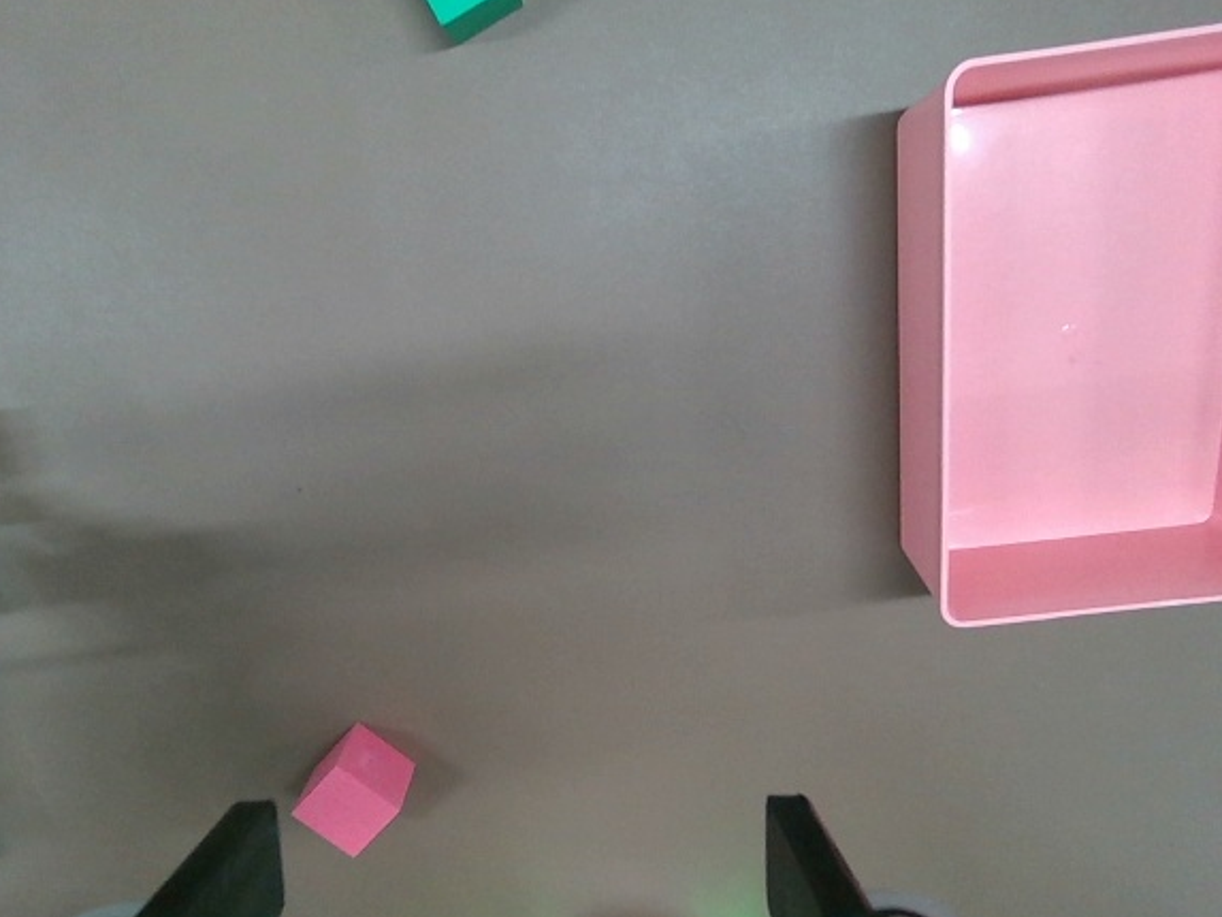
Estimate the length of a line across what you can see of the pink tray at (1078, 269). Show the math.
True span ≈ 32.6 cm
Opposite edges: (1076, 47), (1076, 613)
Apparent span = 613 - 47 = 566 px
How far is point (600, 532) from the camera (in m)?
0.61
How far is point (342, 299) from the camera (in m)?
0.56
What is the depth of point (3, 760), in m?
0.68
